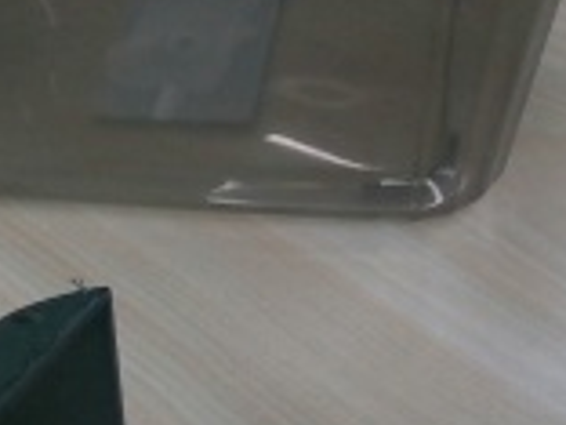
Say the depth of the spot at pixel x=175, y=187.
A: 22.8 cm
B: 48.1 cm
A

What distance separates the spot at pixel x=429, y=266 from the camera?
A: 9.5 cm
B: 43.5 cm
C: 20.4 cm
C

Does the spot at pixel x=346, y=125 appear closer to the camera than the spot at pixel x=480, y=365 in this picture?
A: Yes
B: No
B

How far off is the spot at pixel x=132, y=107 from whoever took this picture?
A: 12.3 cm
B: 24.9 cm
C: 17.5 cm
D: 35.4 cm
B

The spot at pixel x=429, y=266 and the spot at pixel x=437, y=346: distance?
2.3 cm

